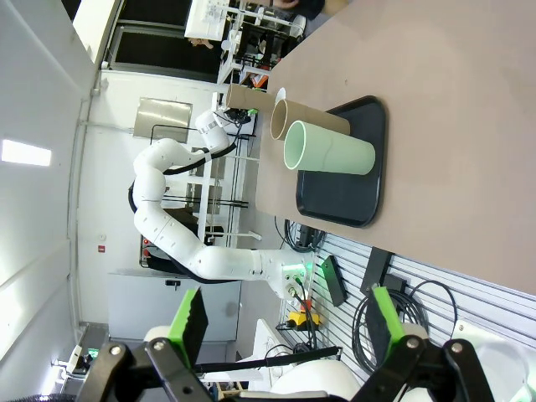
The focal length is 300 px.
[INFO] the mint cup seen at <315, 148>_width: 73 mm.
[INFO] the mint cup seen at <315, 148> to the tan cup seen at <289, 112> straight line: 120 mm.
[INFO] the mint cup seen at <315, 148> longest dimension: 173 mm.
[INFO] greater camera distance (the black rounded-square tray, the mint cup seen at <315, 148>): The black rounded-square tray.
